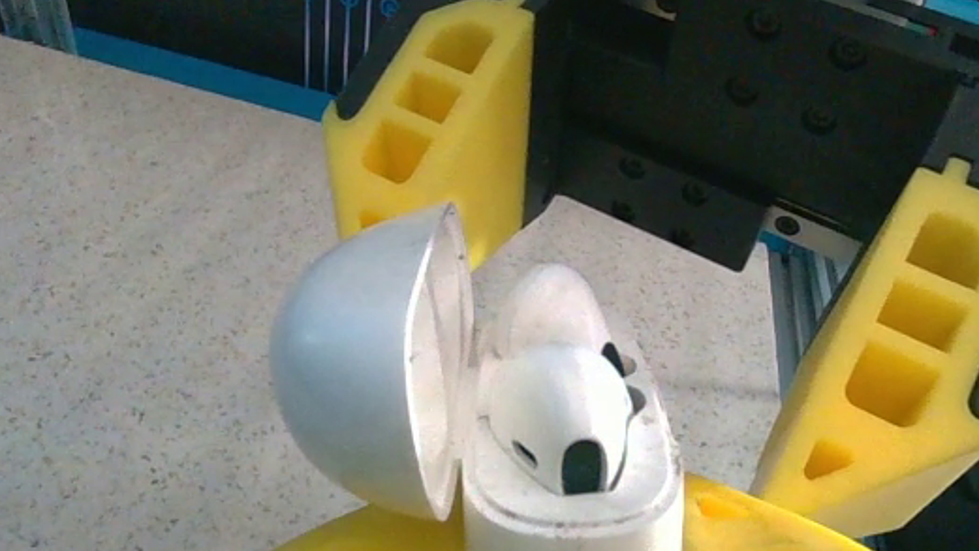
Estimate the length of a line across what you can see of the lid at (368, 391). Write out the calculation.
Physical span ≈ 2.7 cm
Edge pixels: (361, 497), (379, 225)
Apparent span = sqrt((379 - 361)^2 + (497 - 225)^2) = 273 px
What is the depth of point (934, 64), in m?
0.125
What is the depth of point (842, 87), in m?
0.135
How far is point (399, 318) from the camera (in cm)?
6.2
